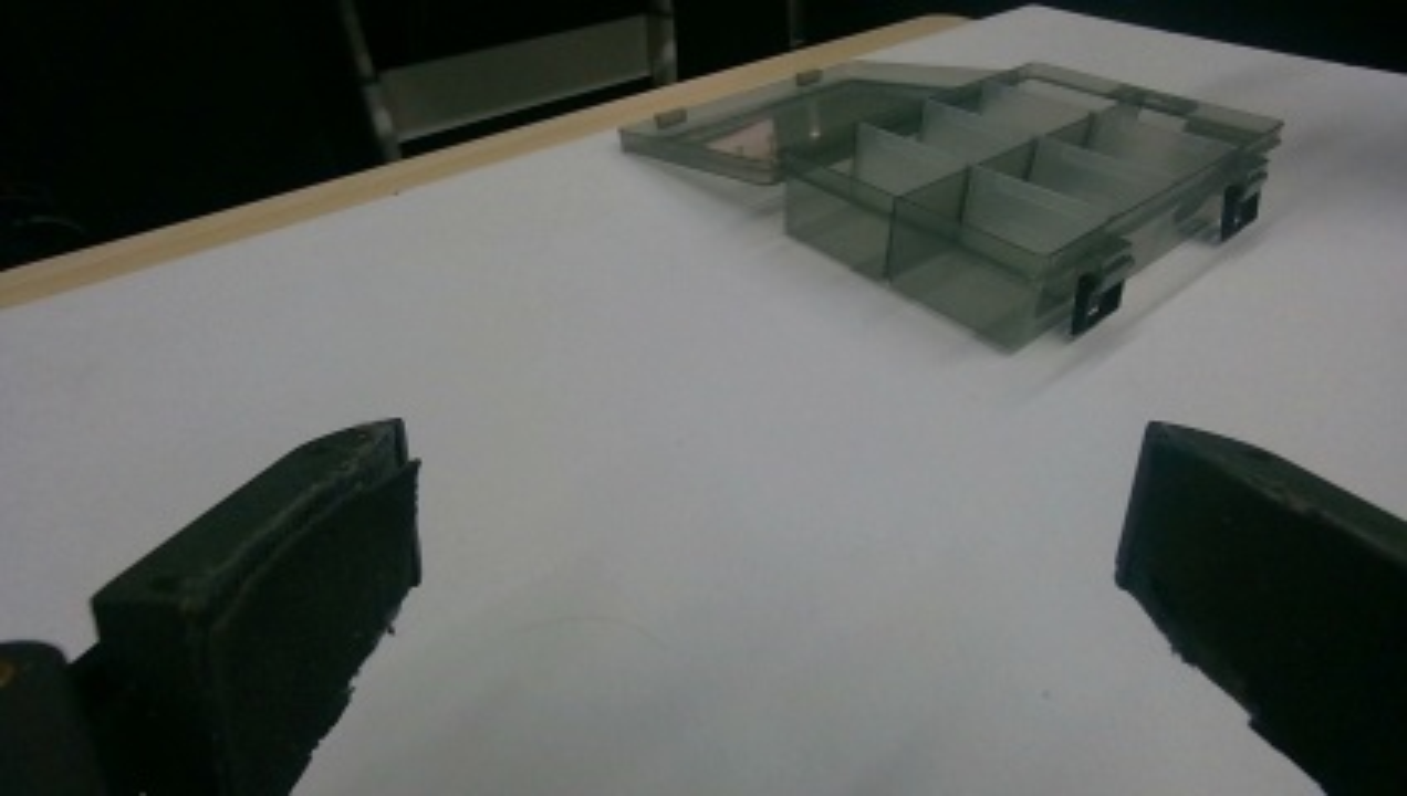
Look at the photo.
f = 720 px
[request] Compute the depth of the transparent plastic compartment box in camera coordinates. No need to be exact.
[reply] about 293 mm
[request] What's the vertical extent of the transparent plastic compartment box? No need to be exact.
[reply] about 43 mm
